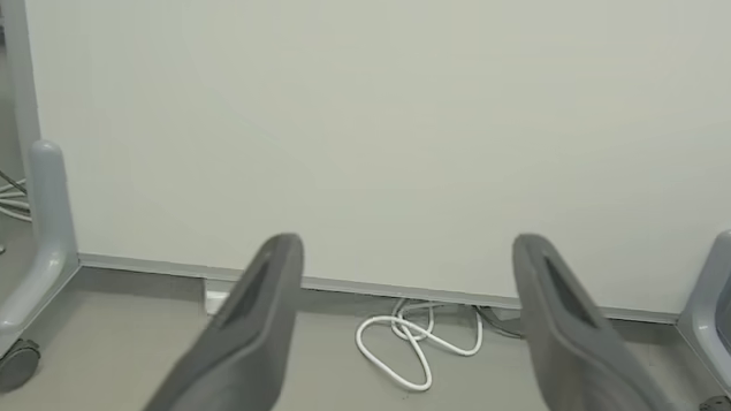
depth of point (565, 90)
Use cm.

68.9 centimetres

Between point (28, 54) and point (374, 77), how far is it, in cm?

41.3 centimetres

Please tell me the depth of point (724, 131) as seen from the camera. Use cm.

70.3 centimetres

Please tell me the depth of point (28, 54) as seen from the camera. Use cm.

70.7 centimetres

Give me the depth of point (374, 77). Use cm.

69.6 centimetres

